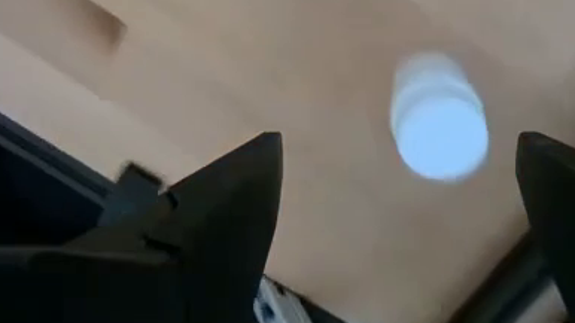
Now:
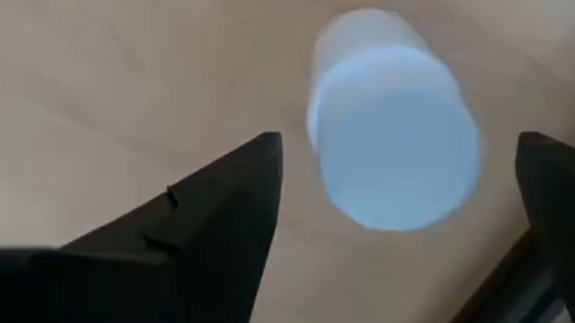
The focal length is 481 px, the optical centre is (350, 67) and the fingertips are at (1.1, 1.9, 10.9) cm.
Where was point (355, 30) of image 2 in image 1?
[420, 65]
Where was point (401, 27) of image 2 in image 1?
[450, 64]
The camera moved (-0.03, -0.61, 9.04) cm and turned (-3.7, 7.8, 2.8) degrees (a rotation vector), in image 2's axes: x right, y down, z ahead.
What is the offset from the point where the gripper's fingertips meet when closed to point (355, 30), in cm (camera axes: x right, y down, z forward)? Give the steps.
Match in image 1: (420, 65)
Lens distortion: small
Without the rotation = (420, 65) rotated by (3.7, -7.8, -2.8) degrees = (353, 32)
Disparity in x = 353 - 355 = -2 px, too small to triangulate
Depth by eye ~ 14.7 cm
Right of the camera = (x - centre x) * depth / focal length = (355 - 350) * 14.7 / 481 = 0.2 cm
Down from the camera = (y - centre y) * depth / focal length = (30 - 67) * 14.7 / 481 = -1.1 cm
From the fingertips = (right, down, depth) - fingertips = (0.2, -1.1, 14.7) - (1.1, 1.9, 10.9) = (-0.9, -3.0, 3.8) cm
Between the fingers? no
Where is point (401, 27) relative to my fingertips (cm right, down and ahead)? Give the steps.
Match in image 1: (450, 64)
Lens distortion: small
Without the rotation = (450, 64) rotated by (3.7, -7.8, -2.8) degrees = (382, 30)
Disparity in x = 382 - 401 = -19 px
Pixels from centre = 382 - 350 = 32 px
Depth = (focal length * move right - pixels from centre * move ahead) / disparity = (481 * (-0.03) - 32 * 9.04) / (-19) = (-14.43 - 289.28) / (-19) = -303.71 / (-19) = 16.0 cm
Right of the camera = (x - centre x) * depth / focal length = (401 - 350) * 16.0 / 481 = 1.7 cm
Down from the camera = (y - centre y) * depth / focal length = (27 - 67) * 16.0 / 481 = -1.3 cm
From the fingertips = (right, down, depth) - fingertips = (1.7, -1.3, 16.0) - (1.1, 1.9, 10.9) = (0.6, -3.2, 5.1) cm
Between the fingers? no
